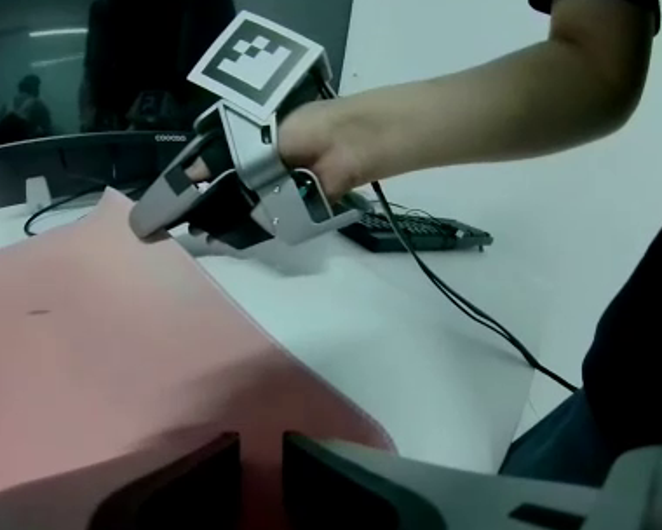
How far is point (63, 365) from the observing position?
0.290 ft

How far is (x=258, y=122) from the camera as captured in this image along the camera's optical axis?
15.0 cm

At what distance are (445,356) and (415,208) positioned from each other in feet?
2.398

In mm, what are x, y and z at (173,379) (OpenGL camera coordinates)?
(-81, -60, -112)

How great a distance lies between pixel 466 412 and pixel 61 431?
0.231m

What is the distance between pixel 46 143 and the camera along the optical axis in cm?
19.7

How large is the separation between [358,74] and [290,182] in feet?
2.323

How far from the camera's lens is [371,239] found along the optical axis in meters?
0.389

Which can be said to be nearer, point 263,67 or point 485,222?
point 263,67

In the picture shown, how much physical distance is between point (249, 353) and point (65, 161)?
37.9 cm

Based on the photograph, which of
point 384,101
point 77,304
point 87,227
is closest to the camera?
point 77,304

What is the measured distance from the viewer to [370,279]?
301 millimetres

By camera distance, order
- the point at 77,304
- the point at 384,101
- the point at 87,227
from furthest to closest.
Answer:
the point at 87,227
the point at 384,101
the point at 77,304

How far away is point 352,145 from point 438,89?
8.1 centimetres

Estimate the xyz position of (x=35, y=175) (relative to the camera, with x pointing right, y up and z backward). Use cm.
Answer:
(-43.6, 16.9, -24.3)

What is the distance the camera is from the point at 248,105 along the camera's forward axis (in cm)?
14.8

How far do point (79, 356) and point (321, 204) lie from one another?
19.2 cm

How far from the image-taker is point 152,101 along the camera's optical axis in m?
0.283

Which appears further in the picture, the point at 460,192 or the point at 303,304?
the point at 460,192

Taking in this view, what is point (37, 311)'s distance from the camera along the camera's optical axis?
109 mm

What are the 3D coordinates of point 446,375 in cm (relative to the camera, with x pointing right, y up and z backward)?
(8.9, -7.8, -18.6)

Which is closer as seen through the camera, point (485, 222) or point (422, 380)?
point (422, 380)

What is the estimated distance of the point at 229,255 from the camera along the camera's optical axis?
26.4 cm
